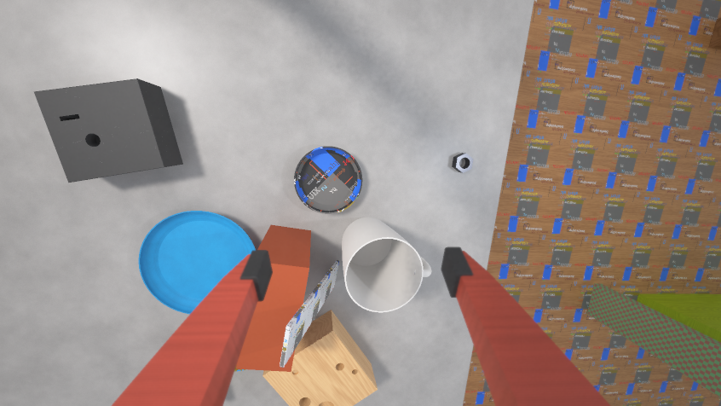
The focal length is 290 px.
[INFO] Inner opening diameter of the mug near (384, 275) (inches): 4 in
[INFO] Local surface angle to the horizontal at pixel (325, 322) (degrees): 90°
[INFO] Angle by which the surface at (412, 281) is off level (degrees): 88°
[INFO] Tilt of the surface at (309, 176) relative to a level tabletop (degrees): 0°
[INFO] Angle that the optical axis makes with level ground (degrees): 75°
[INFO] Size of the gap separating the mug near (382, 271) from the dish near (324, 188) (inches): 1 in
